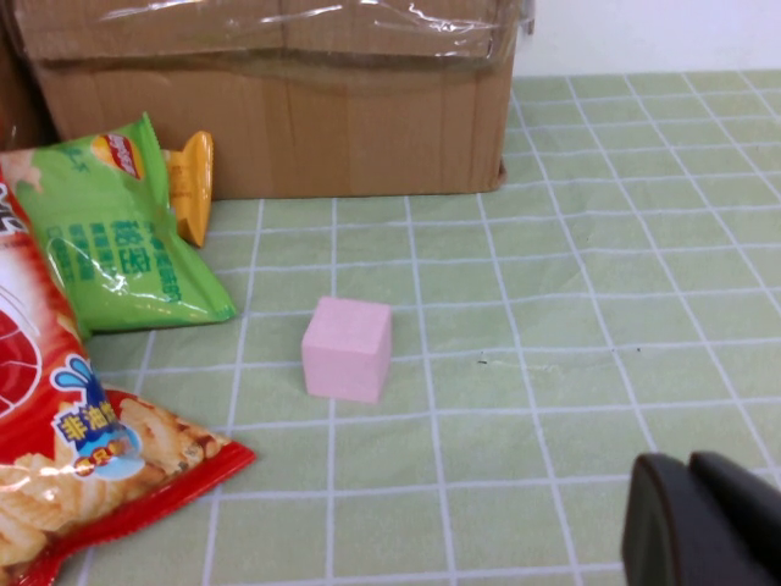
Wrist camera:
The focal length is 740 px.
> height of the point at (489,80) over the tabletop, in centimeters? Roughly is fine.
~9 cm
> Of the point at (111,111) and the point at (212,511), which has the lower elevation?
the point at (212,511)
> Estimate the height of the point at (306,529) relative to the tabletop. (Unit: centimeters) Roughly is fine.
~0 cm
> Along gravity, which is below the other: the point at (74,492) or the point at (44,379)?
the point at (74,492)
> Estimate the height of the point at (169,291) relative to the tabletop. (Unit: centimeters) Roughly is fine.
~3 cm
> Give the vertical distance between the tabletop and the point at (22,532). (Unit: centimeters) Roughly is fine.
~4 cm
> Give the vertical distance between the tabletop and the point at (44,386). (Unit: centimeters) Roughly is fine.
~7 cm
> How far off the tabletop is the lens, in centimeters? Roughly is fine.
~28 cm
